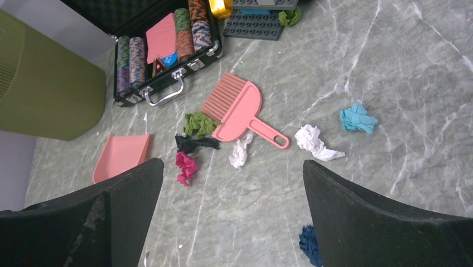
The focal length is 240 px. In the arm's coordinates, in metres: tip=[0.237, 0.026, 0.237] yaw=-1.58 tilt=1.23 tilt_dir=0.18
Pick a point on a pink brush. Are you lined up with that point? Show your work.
Pink brush: at (232, 105)
Where the gripper would land if lowered straight down: (315, 190)
Error right in the picture ≈ -0.132 m
Error up in the picture ≈ 0.155 m
Picture right, in the arm's axes = (cos(yaw), sin(yaw)) = (cos(-1.58), sin(-1.58)) = (-0.009, -1.000)
Picture up, in the arm's axes = (-sin(yaw), cos(yaw)) = (1.000, -0.009)
Move = error right · picture right + error up · picture up = -0.132 · (-0.009, -1.000) + 0.155 · (1.000, -0.009) = (0.156, 0.131) m
New position = tip + move = (0.237, 0.026) + (0.156, 0.131) = (0.393, 0.157) m
Distance to move = √(0.156² + 0.131²) = 0.204 m
Lined up (within 0.02 m)? 0.204 ≥ 0.02, so no
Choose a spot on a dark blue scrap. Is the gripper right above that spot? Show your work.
Dark blue scrap: at (308, 243)
Where the gripper would land if lowered straight down: (315, 190)
Error right in the picture ≈ -0.011 m
Error up in the picture ≈ -0.069 m
Picture right, in the arm's axes = (cos(yaw), sin(yaw)) = (cos(-1.58), sin(-1.58)) = (-0.009, -1.000)
Picture up, in the arm's axes = (-sin(yaw), cos(yaw)) = (1.000, -0.009)
Move = error right · picture right + error up · picture up = -0.011 · (-0.009, -1.000) + (-0.069) · (1.000, -0.009) = (-0.069, 0.012) m
New position = tip + move = (0.237, 0.026) + (-0.069, 0.012) = (0.168, 0.038) m
Distance to move = √((-0.069)² + 0.012²) = 0.070 m
Lined up (within 0.02 m)? 0.070 ≥ 0.02, so no
